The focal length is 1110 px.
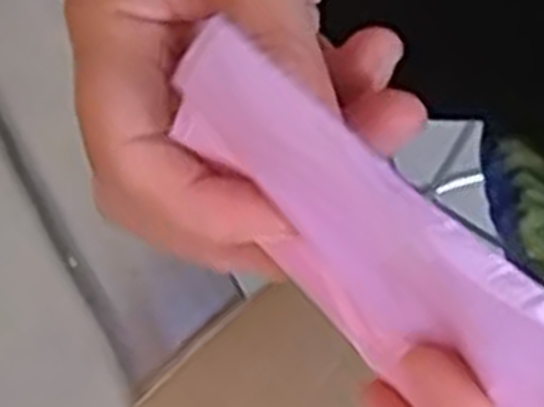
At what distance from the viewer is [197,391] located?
358 millimetres

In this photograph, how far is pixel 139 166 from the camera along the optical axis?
0.749 ft

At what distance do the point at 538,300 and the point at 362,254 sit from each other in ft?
0.116

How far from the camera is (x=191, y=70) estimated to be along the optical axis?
0.211 metres

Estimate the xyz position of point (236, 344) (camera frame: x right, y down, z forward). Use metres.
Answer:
(-0.012, 0.047, 0.365)

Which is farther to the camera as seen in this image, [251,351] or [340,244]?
[251,351]

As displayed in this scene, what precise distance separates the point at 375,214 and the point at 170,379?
175 mm

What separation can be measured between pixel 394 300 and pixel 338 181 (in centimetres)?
2.6

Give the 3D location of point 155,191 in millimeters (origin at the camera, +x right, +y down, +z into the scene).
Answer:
(-24, -3, 226)

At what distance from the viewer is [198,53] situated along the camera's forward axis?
209mm

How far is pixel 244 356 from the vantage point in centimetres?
36.3

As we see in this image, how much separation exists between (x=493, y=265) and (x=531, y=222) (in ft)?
0.814

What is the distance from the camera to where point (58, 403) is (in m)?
0.357

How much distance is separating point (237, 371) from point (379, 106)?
0.149 metres

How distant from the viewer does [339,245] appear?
21.5 centimetres

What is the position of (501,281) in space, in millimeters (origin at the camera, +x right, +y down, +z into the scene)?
(39, 13, 192)

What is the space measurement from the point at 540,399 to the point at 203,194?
75 millimetres

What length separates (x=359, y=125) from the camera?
0.776 feet

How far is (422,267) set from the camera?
20.2 centimetres
